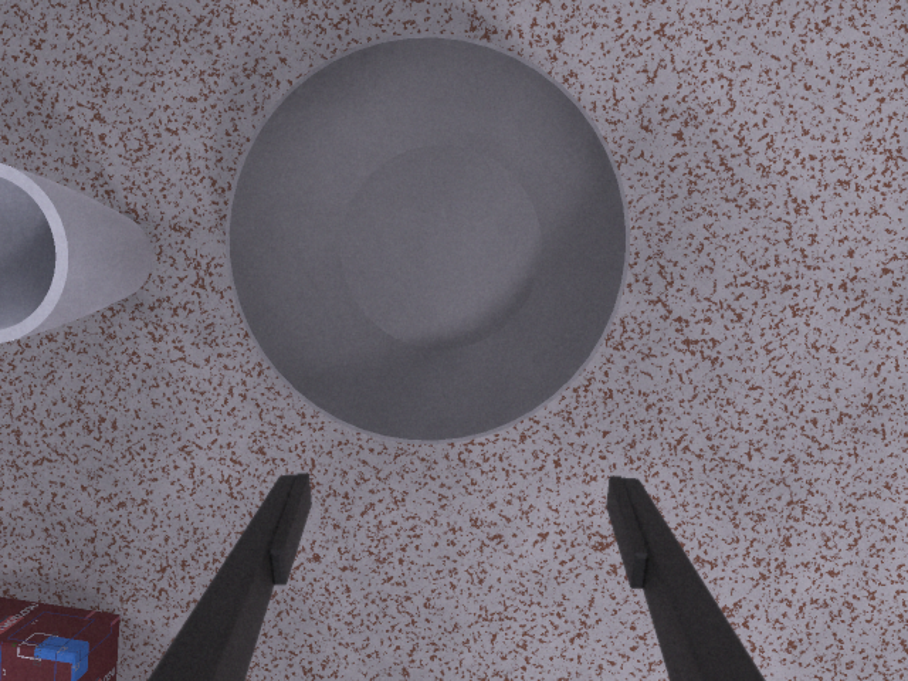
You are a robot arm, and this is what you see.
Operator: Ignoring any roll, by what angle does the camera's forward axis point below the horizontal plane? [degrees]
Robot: 82
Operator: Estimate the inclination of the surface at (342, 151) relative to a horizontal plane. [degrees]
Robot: 50
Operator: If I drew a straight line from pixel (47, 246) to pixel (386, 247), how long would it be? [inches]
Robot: 5.3
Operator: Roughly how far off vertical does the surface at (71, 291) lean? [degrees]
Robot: 4
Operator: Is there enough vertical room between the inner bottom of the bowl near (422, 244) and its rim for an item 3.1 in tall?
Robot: No
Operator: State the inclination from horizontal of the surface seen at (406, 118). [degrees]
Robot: 50
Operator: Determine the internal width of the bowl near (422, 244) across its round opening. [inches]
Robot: 5.2
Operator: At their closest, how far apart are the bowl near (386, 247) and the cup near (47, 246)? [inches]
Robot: 1.8
